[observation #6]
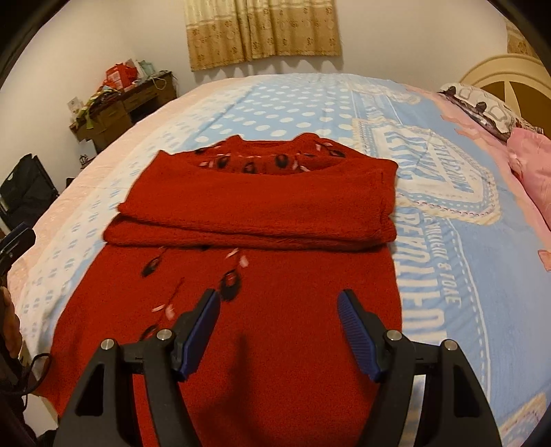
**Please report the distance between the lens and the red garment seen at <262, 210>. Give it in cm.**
21.4 centimeters

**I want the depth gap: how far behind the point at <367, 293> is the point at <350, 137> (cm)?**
19.6 centimeters

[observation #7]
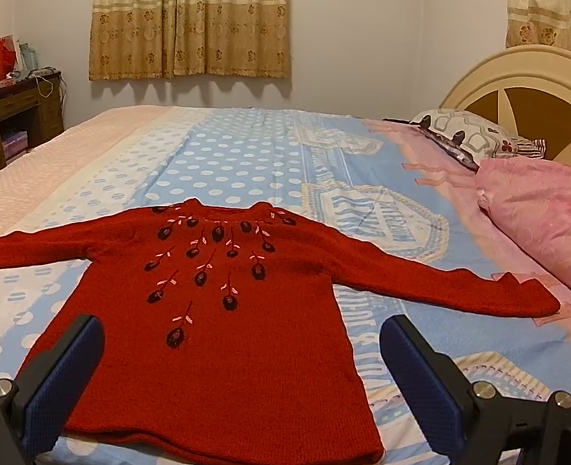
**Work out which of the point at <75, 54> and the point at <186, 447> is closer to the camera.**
The point at <186, 447>

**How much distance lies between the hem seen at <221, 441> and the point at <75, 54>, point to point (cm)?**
282.9 centimeters

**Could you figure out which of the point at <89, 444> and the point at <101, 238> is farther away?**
The point at <101, 238>

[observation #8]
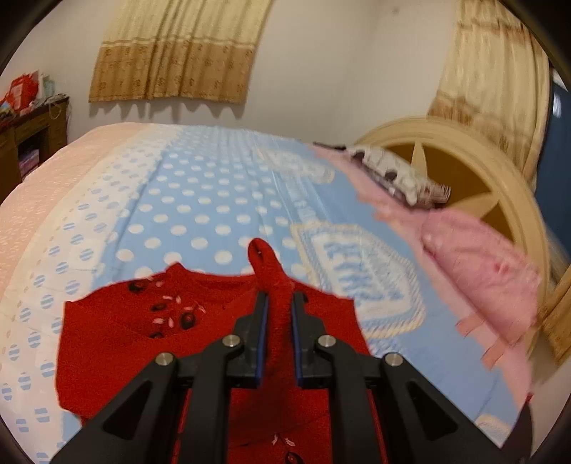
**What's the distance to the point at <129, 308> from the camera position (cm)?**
22.5 centimeters

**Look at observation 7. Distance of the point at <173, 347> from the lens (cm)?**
33.3 centimeters

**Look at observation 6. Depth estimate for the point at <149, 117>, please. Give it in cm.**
74.3 centimeters

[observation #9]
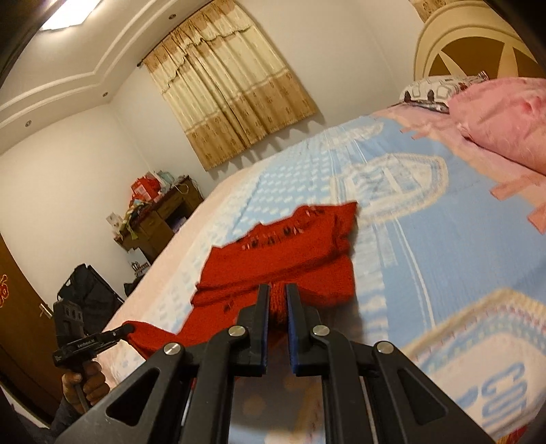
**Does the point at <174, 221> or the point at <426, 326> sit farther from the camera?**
The point at <174, 221>

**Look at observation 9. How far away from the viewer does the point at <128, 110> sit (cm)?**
211.7 centimeters

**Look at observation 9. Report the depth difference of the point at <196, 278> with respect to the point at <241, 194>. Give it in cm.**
-41.7 centimeters

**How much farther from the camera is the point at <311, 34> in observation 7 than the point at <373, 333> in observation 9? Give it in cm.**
185.5 centimeters

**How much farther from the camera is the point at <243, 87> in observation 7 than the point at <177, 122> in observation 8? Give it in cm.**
63.4 centimeters

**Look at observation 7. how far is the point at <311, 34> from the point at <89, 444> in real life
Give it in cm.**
244.6 centimeters

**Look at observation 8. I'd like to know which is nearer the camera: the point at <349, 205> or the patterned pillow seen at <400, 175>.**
The point at <349, 205>

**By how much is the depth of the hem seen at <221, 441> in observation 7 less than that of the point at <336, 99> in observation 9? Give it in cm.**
154.6 centimeters

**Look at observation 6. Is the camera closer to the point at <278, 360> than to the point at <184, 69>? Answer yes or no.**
Yes

